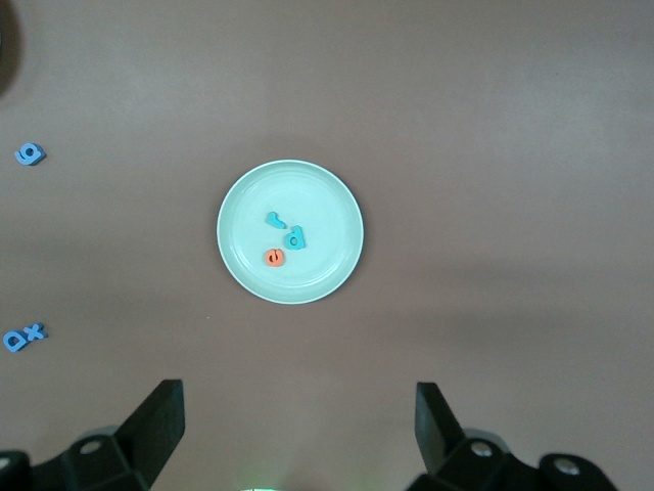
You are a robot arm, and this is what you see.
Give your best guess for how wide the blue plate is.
7.8 inches.
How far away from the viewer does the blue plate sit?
21.7 inches.
